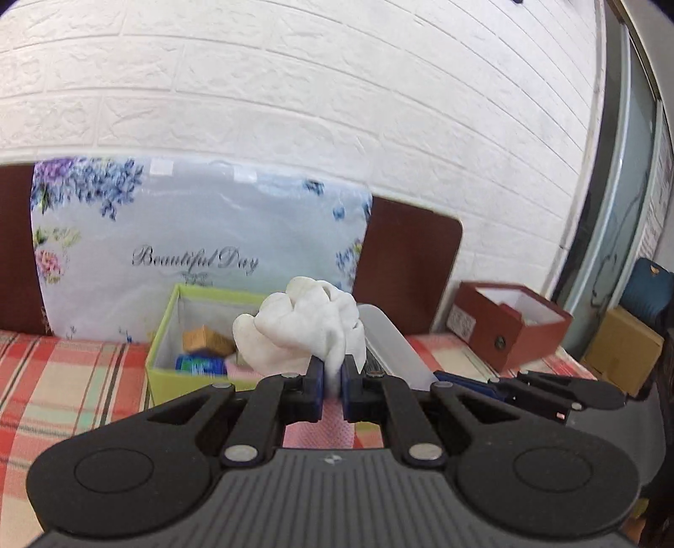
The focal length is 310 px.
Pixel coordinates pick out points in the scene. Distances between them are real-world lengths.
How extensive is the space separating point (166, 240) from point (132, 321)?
134 mm

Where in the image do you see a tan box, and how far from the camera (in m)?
(207, 339), 0.318 m

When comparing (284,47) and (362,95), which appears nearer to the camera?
(284,47)

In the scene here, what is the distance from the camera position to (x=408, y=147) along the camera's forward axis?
0.46 meters

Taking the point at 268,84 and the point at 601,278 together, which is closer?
the point at 268,84

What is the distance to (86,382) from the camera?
0.29 metres

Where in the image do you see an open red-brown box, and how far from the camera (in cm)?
[506,325], 50.8 cm

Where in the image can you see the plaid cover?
(63,388)

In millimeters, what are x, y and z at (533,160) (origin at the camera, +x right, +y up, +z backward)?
(465, 288, -575)

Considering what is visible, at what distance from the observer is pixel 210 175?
1.144ft

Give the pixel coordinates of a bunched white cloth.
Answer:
(308, 325)

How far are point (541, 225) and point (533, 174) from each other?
0.514ft

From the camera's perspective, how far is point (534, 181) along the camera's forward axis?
604 millimetres

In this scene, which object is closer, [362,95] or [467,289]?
[362,95]

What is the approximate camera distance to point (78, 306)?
1.100 feet

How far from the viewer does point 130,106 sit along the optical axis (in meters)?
0.28

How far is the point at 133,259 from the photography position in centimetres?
34.7

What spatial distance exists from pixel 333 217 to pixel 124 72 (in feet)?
1.18

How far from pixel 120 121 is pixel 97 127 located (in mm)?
34

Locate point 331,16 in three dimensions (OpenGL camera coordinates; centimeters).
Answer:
(-0.2, 37.5, -31.6)

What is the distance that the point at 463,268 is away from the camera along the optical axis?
0.62 meters

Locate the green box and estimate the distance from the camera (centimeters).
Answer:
(162, 371), 25.3 centimeters
